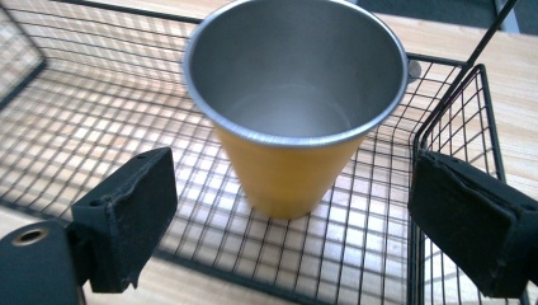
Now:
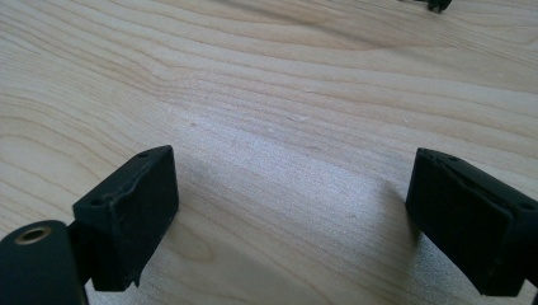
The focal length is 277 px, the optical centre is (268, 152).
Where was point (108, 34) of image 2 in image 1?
out of view
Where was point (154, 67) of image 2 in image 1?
out of view
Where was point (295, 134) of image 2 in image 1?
out of view
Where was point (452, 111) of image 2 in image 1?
out of view
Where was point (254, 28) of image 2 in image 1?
out of view
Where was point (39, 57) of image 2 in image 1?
out of view
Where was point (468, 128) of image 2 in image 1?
out of view
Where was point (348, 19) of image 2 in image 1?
out of view
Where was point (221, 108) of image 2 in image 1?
out of view
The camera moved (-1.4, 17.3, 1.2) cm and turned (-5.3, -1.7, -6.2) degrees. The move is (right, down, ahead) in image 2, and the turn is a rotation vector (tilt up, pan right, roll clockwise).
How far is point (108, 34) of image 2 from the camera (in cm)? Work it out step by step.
Same point in image 1: out of view, so can't triangulate
Estimated depth ≈ 13.9 cm
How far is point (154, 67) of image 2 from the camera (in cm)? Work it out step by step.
Same point in image 1: out of view, so can't triangulate
Estimated depth ≈ 12.9 cm
